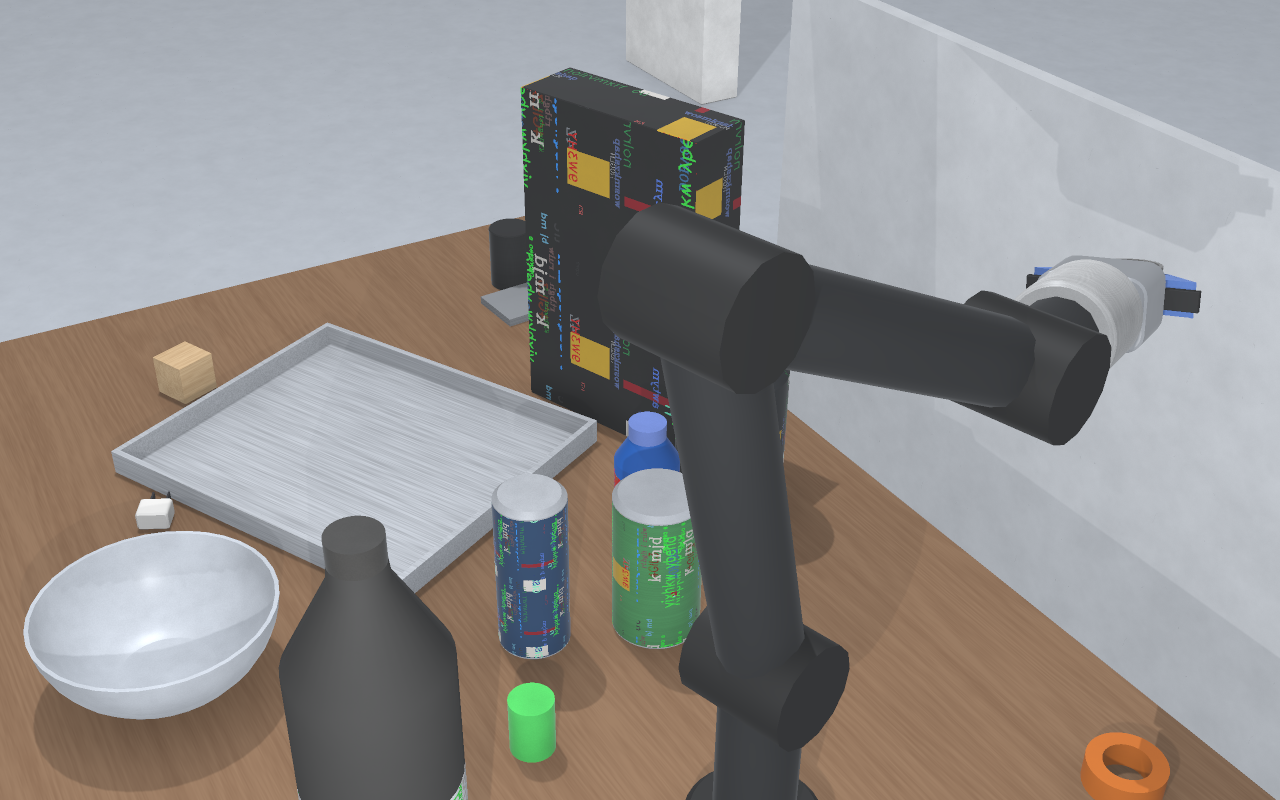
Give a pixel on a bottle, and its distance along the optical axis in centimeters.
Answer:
(371, 682), 70.6 centimeters

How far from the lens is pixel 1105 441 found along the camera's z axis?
60.24 inches

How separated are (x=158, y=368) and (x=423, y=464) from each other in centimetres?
28.3

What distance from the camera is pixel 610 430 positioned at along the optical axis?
52.75 inches

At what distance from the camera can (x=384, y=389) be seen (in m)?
1.39

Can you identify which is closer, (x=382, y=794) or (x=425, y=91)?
(x=382, y=794)

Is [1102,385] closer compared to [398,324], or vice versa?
[1102,385]

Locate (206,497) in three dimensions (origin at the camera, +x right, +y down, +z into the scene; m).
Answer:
(-0.355, 0.080, 1.217)

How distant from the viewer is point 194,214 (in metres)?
3.32

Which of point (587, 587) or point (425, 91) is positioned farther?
point (425, 91)

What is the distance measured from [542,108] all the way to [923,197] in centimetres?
60.2

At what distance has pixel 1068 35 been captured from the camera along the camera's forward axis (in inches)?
173.56

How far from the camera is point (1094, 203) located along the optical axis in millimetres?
1454

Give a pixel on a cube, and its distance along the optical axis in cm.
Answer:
(185, 372), 135.7 cm

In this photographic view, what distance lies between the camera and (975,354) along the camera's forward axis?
767mm

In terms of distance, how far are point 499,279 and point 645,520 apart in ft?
1.92

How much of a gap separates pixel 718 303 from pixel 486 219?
2.73 m

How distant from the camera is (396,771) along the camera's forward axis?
0.73 metres

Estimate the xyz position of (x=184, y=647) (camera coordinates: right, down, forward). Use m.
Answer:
(-0.333, 0.181, 1.086)
